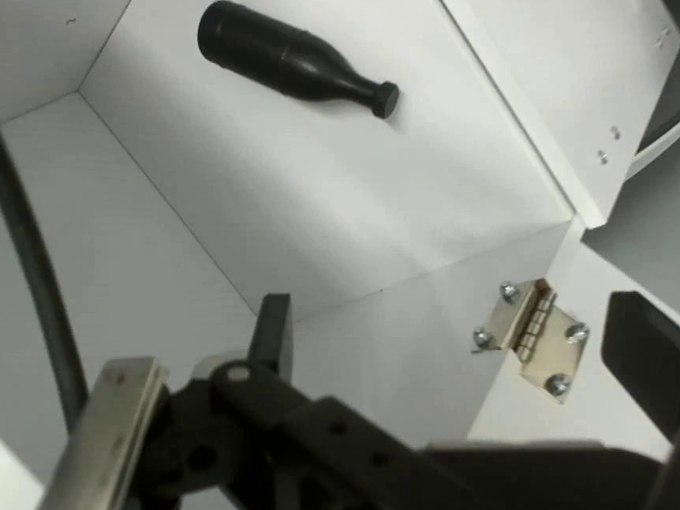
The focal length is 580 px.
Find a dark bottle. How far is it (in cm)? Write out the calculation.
Position in the image: (285, 58)
Opposite edges: (199, 20), (395, 107)
Size in the image = sqrt((395 - 199)**2 + (107 - 20)**2) = 214 px
Actual size ~ 11.3 cm
Depth = focal length * actual size / size in the image = 580 * 11.3 / 214 = 30.6 cm
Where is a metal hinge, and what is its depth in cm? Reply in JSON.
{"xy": [532, 329], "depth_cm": 23.2}
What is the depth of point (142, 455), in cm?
10.0
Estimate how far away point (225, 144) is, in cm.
37.9
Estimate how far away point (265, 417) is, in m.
0.10
